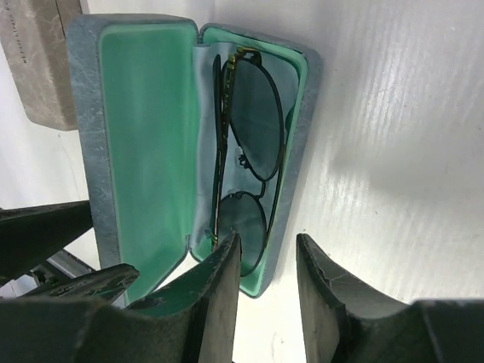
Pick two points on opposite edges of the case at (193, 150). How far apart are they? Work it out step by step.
Physical size ~ 14.8 cm
Edge pixels: (193, 22), (193, 256)
Size in the image = 256 - 22 = 234 px
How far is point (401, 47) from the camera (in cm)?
13.4
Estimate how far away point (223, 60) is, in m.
0.168
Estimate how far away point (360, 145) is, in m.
0.160
